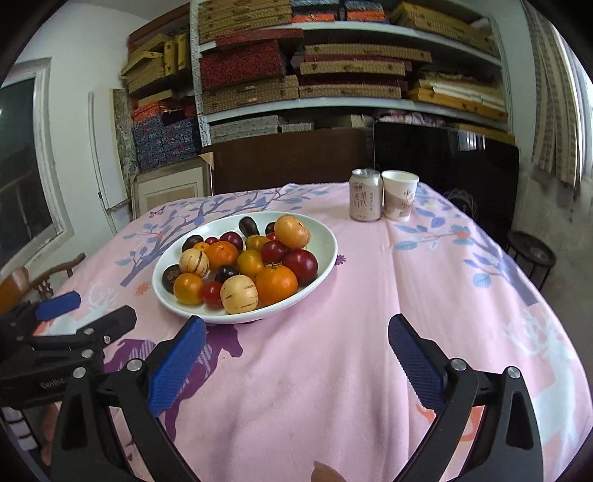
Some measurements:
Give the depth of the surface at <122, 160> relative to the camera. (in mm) 1092
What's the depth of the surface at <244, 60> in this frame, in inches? 30.7
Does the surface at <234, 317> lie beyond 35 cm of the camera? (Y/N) N
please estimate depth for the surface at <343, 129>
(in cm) 100.2
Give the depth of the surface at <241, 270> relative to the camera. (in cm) 26.9
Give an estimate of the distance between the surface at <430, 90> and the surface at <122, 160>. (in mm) 1879
